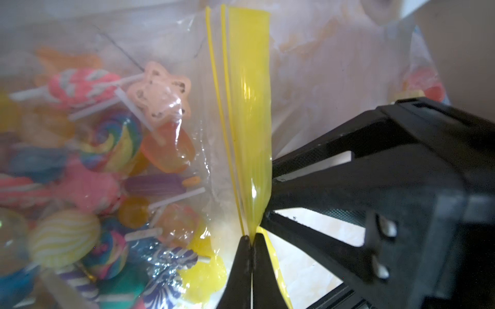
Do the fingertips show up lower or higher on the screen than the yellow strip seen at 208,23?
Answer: In the picture, the fingertips appear lower than the yellow strip seen at 208,23.
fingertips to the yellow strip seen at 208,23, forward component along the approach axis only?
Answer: 0.043 metres forward.
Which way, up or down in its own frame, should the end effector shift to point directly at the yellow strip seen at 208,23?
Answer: Go up.
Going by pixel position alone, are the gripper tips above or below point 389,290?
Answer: In the shot, the gripper tips are above point 389,290.
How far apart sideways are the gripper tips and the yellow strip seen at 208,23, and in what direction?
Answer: 0.020 metres left, roughly.
